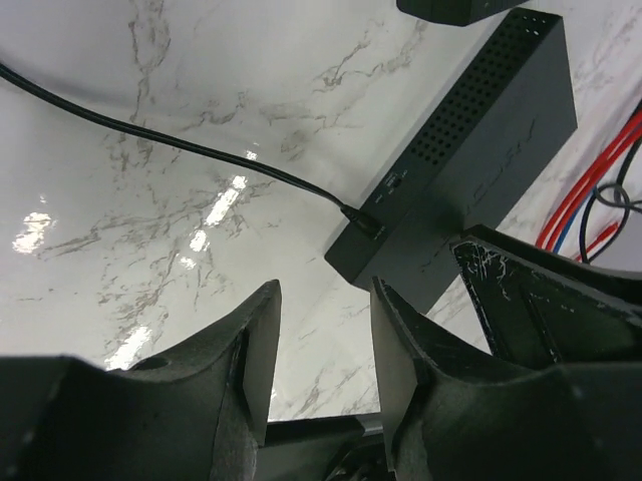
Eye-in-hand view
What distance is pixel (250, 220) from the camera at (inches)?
~6.7 in
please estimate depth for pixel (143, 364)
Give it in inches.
~2.9 in
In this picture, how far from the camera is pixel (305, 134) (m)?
~0.163 m
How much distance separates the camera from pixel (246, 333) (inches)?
~3.7 in
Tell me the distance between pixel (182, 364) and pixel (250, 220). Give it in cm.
~10.3 cm
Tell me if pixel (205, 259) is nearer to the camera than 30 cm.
yes
